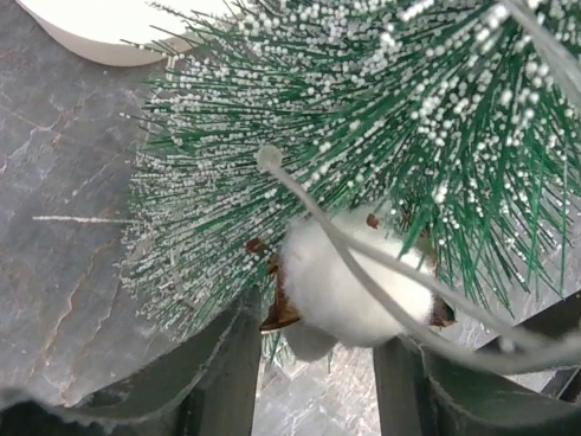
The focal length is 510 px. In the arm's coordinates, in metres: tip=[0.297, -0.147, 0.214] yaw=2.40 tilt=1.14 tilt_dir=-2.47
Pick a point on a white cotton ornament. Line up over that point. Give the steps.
White cotton ornament: at (337, 308)
Spot straight below the gripper: (316, 297)
Offset right in the picture ≈ -0.002 m
Offset up in the picture ≈ -0.005 m
Picture right, in the arm's axes = (cos(yaw), sin(yaw)) = (cos(2.40), sin(2.40)) = (-0.737, 0.675)
Picture up, in the arm's axes = (-sin(yaw), cos(yaw)) = (-0.675, -0.737)
Move = offset right · picture right + offset up · picture up = -0.002 · (-0.737, 0.675) + (-0.005) · (-0.675, -0.737) = (0.005, 0.002) m
Target = tip + move = (0.297, -0.147) + (0.005, 0.002) = (0.302, -0.145) m
Length of the move = √(0.005² + 0.002²) = 0.005 m
Lined up to begin with (within 0.02 m)? 0.005 < 0.02, so yes
